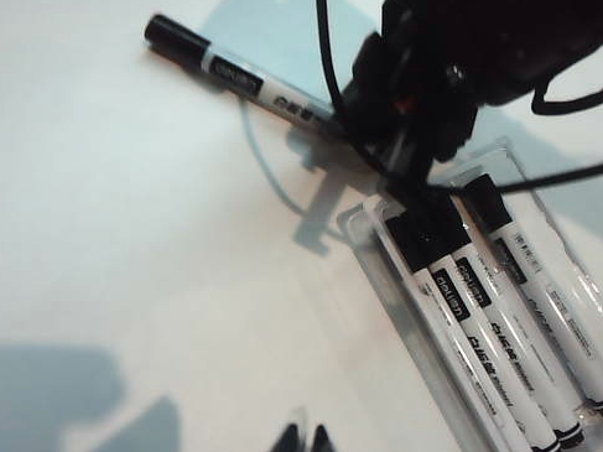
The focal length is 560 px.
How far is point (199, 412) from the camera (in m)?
0.242
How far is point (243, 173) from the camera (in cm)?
28.6
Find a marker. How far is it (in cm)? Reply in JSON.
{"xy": [516, 255], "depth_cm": 30.6}
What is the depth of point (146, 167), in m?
0.271
